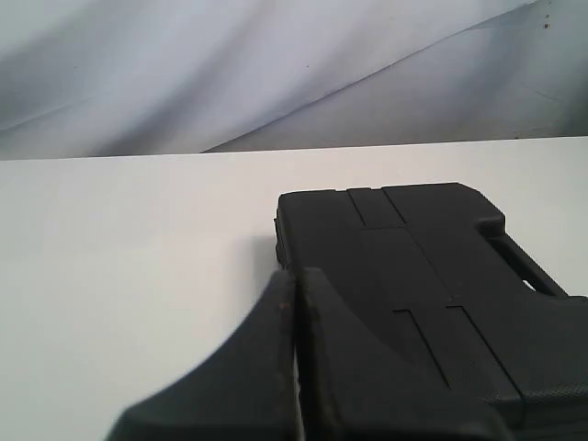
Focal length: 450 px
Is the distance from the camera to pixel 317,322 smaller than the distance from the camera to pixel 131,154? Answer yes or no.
yes

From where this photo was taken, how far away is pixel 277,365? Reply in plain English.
Approximately 7.1 cm.

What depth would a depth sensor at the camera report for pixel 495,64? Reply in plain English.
I'd say 95.8 cm.

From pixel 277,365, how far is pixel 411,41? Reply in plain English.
approx 93.5 cm

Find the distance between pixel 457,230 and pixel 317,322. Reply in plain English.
I get 32.3 cm.

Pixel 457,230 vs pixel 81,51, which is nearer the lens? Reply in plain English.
Pixel 457,230.

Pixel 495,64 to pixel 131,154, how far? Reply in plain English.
approx 78.1 cm

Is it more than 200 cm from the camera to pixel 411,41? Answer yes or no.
no

